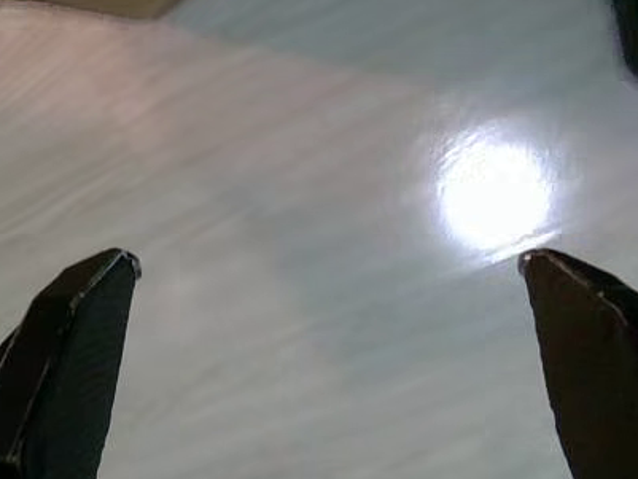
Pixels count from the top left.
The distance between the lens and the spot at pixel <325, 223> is 47.4 centimeters.
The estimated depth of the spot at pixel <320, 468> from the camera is 51.1 centimeters.
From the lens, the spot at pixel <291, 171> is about 46.6 centimeters away.
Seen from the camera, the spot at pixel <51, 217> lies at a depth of 47.8 centimeters.
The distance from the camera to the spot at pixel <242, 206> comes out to 47.2 centimeters.
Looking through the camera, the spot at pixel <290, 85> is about 45.0 centimeters away.
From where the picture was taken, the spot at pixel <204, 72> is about 44.9 centimeters away.
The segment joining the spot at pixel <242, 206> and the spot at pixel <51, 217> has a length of 14.7 centimeters.
